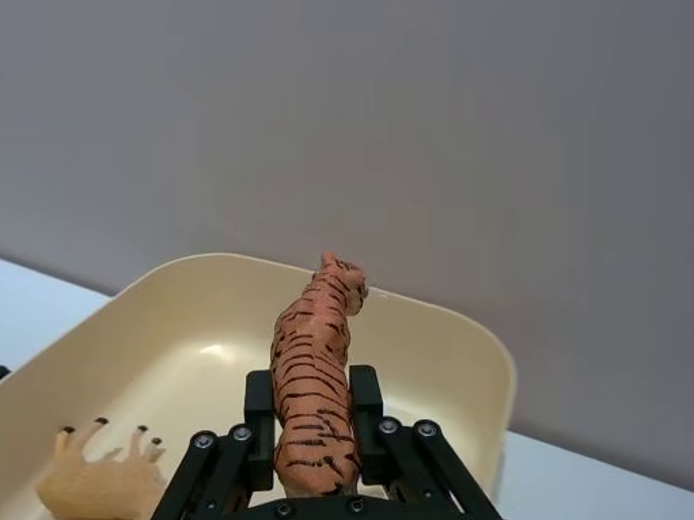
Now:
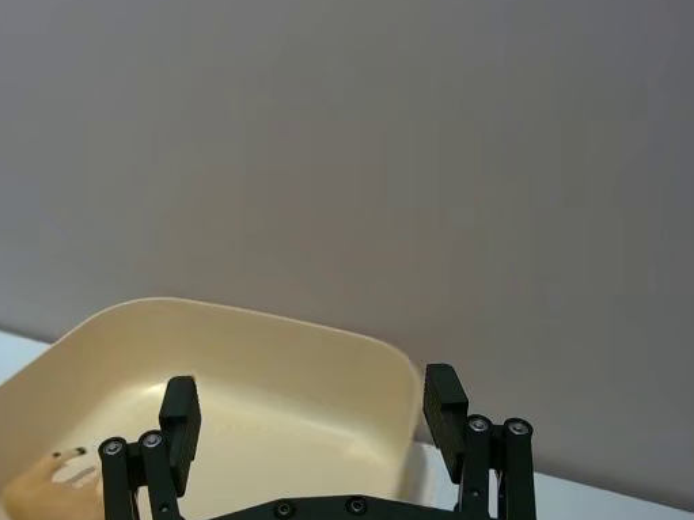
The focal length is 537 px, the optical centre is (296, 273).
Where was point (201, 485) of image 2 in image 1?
hidden
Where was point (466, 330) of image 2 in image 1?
[571, 310]
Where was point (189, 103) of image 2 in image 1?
[274, 36]
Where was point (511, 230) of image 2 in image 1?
[649, 199]
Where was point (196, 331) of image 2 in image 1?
[260, 291]
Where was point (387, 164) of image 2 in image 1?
[505, 115]
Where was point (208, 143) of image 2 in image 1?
[292, 83]
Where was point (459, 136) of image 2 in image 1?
[604, 83]
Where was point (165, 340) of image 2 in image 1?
[225, 298]
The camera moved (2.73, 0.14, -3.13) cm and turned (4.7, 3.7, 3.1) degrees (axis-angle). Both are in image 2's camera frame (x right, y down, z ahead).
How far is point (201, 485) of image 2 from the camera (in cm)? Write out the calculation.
Same point in image 1: hidden, so can't triangulate
Depth by eye ~ 35.6 cm
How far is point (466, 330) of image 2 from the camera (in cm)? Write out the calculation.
Same point in image 1: (571, 310)
Lens distortion: small
With the camera's turn undone = (571, 310) rotated by (-4.7, -3.7, -3.1) degrees = (533, 339)
Parallax in x = 533 - 466 = 67 px
Pixels from centre = 533 - 296 = 237 px
Depth = (focal length * move right - pixels from centre * move ahead) / parallax = (537 * 2.73 - 237 * (-3.13)) / 67 = (1466.01 - (-741.81)) / 67 = 2207.82 / 67 = 33.0 cm
